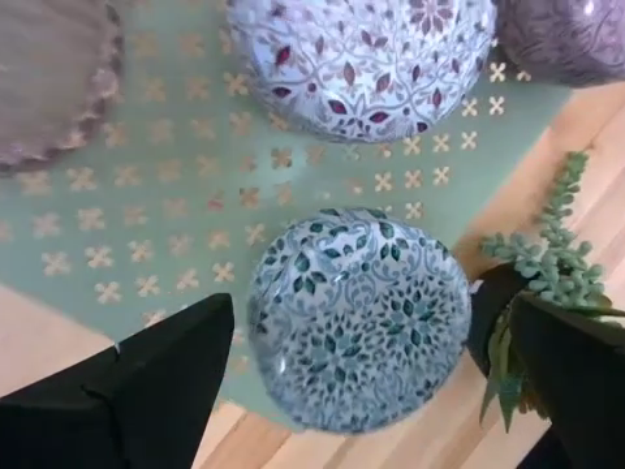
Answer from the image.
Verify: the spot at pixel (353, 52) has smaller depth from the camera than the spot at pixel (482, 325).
yes
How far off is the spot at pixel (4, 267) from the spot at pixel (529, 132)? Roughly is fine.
17 centimeters
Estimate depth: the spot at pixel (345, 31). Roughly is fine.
9 centimeters
